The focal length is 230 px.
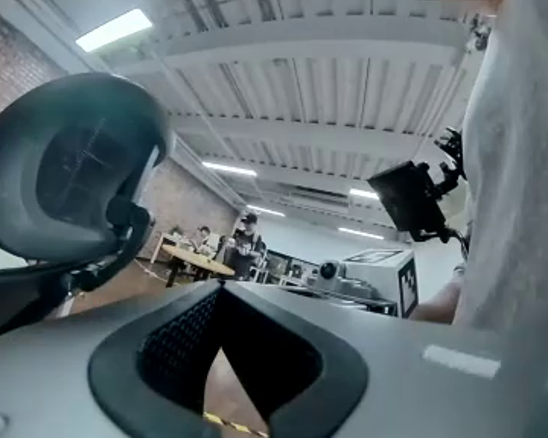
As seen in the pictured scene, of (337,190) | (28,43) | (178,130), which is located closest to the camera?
(28,43)

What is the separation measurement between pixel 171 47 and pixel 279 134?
1.883 meters

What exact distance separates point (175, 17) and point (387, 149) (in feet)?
9.623

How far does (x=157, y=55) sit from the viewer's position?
1918 millimetres

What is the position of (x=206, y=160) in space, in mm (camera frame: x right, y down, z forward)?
(-1448, -1262, 4706)

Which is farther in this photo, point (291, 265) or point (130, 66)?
point (291, 265)

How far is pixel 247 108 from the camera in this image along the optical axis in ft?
10.243

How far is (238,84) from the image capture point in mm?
2611

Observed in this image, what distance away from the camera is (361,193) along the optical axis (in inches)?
145.28

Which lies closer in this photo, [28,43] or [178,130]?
[28,43]

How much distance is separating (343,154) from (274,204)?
1.934 m

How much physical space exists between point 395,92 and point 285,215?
10.953ft

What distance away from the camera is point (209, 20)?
5.468 ft

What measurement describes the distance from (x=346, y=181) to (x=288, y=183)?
115.1 cm

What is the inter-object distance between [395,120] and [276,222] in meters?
3.183

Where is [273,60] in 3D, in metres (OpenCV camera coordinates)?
(0.063, -1.666, 2.097)

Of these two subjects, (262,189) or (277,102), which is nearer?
(277,102)

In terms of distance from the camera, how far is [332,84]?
2.289 meters

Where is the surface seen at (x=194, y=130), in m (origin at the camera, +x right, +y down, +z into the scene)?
(-1.379, -1.566, 3.661)

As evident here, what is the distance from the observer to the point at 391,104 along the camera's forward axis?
2.347m

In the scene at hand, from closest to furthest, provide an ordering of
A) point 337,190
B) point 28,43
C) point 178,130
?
point 28,43, point 178,130, point 337,190

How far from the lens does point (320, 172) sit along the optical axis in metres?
4.672

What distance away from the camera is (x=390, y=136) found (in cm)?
282.3
